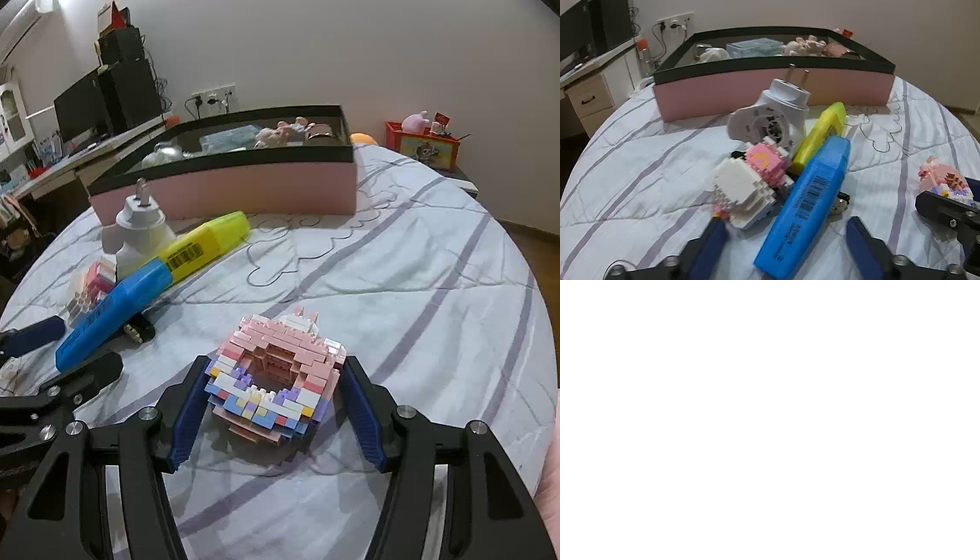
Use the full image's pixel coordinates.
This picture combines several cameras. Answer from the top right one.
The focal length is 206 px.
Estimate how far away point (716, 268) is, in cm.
9.9
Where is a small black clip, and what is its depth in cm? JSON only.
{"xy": [841, 202], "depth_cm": 12.8}
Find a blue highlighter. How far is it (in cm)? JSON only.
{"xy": [805, 206], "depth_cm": 10.9}
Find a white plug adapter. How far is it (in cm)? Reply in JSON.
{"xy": [776, 113], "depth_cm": 13.8}
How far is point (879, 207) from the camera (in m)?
0.132
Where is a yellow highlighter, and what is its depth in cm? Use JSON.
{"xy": [822, 133], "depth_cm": 15.9}
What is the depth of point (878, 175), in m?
0.154
